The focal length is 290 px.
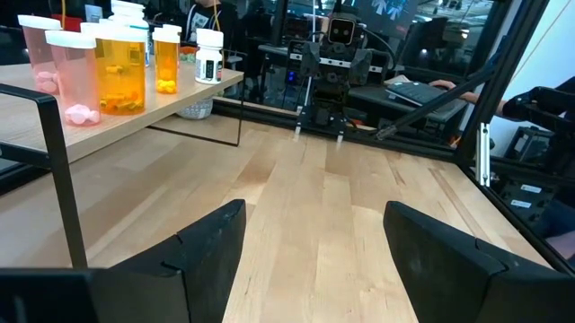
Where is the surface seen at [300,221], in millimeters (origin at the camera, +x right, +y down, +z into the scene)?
(15, 78, 404)

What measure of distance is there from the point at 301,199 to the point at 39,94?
1.137 ft

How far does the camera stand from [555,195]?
2.325ft

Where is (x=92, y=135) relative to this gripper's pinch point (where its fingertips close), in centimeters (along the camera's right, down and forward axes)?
(-14.8, -3.9, 9.2)

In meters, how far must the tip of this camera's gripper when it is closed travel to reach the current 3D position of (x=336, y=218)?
0.326

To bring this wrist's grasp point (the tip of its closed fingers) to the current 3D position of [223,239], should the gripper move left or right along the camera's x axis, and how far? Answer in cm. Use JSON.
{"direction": "left", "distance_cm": 2.9}

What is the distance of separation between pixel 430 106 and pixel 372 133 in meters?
0.153

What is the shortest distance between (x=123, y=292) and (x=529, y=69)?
2.906 meters

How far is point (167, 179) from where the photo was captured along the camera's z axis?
1.458 ft

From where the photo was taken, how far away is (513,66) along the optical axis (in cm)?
62.1

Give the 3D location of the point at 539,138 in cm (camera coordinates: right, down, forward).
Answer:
(219.0, -22.9, 252.2)

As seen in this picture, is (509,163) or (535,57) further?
(535,57)

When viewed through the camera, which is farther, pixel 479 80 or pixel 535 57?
pixel 535 57

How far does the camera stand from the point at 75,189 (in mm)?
385

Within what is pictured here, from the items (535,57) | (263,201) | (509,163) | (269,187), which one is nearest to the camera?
(263,201)

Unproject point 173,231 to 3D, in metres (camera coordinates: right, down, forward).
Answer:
(-0.139, 0.079, 0.347)

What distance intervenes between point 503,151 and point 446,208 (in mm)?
2966

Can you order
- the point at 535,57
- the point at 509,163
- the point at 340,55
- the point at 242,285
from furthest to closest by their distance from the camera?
the point at 535,57
the point at 509,163
the point at 340,55
the point at 242,285

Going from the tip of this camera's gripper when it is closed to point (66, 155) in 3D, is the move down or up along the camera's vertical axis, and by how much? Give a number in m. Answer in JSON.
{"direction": "up", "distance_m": 0.025}

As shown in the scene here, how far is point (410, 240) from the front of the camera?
3.41 inches

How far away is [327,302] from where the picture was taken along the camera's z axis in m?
0.289

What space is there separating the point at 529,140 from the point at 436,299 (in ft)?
10.764

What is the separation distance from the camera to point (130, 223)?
0.344m

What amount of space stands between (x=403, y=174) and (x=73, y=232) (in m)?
0.566

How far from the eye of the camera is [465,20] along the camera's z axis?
2971 millimetres

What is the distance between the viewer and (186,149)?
548 mm

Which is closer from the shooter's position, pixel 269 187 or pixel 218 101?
pixel 269 187
